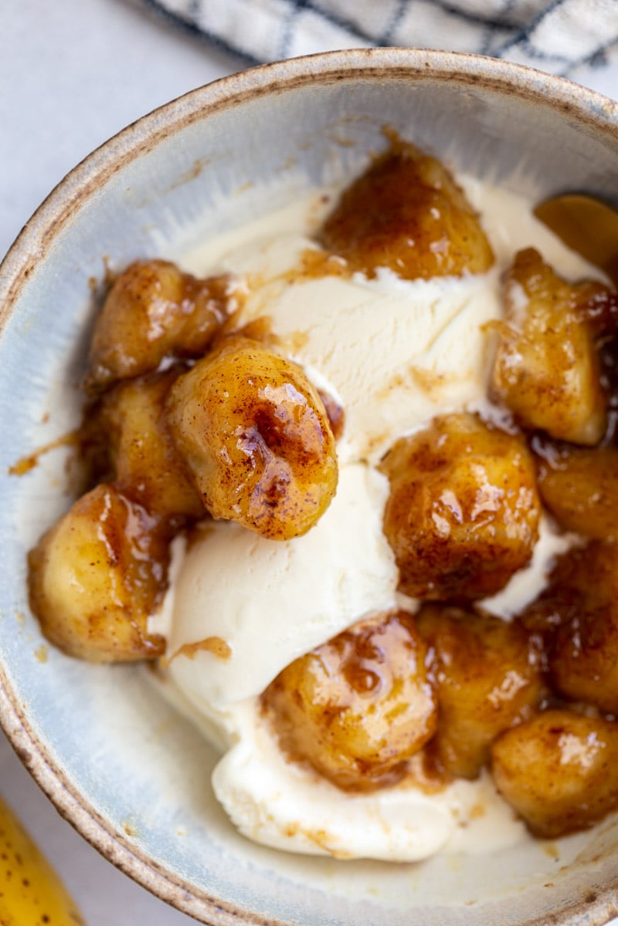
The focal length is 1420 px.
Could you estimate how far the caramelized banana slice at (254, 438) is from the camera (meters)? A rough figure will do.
Around 0.23 m.
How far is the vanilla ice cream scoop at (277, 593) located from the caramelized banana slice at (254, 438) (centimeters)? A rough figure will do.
Around 3 cm.
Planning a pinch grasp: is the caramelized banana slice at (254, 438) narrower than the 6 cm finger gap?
Yes.
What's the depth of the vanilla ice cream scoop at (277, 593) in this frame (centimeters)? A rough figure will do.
Around 25 cm.
